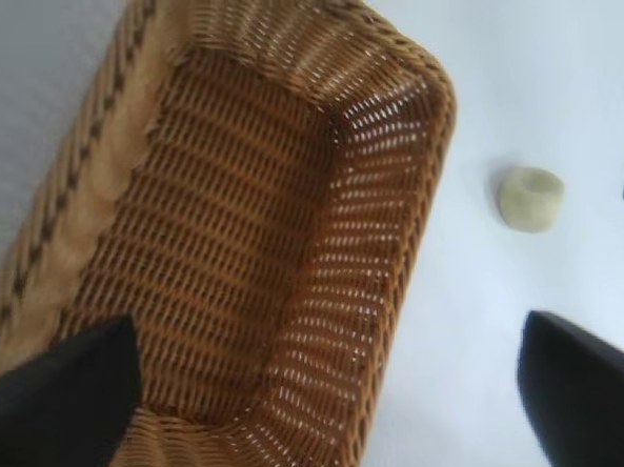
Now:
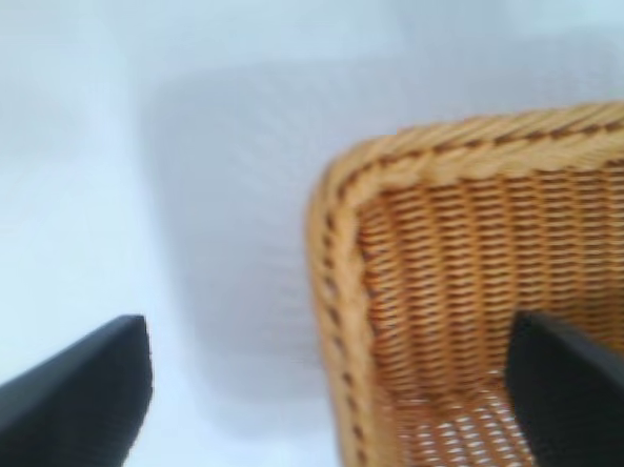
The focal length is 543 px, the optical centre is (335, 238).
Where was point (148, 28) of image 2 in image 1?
out of view
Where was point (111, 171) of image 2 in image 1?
out of view
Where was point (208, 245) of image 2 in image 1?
out of view
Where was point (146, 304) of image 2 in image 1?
out of view
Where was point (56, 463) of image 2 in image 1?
on the gripper
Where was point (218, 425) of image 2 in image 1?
out of view
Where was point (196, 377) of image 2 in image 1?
out of view
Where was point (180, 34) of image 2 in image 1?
out of view
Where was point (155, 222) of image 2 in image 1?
out of view
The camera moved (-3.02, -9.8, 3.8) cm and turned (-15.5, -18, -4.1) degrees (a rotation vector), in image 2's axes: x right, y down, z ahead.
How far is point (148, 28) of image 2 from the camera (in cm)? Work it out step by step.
Match in image 1: out of view, so can't triangulate
Estimated depth ≈ 25.0 cm
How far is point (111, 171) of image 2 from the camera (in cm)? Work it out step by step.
Match in image 1: out of view, so can't triangulate
Estimated depth ≈ 26.1 cm
